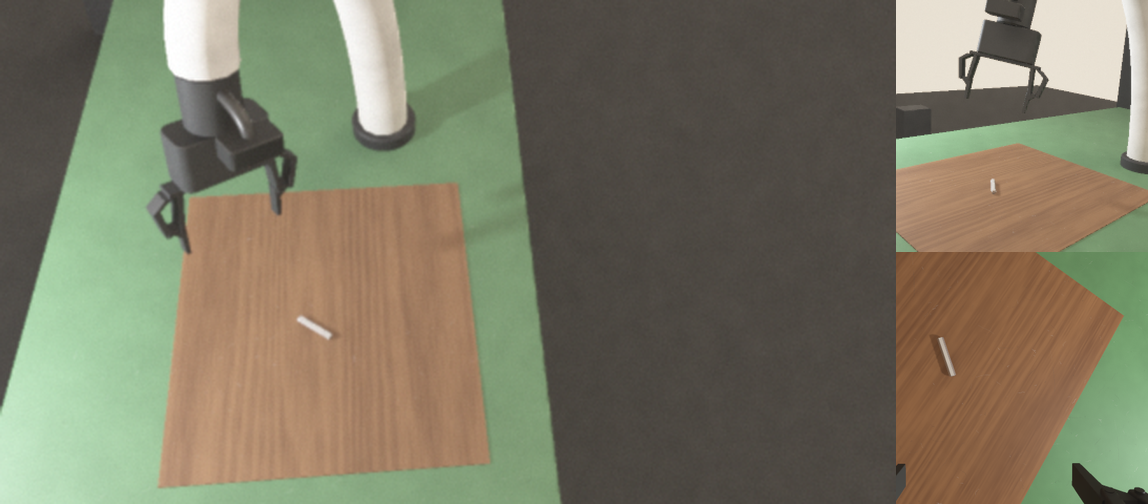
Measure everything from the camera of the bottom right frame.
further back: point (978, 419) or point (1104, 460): point (1104, 460)
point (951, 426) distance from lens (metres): 0.261
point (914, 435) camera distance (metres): 0.248
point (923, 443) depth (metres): 0.250
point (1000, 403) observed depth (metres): 0.279
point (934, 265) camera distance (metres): 0.267
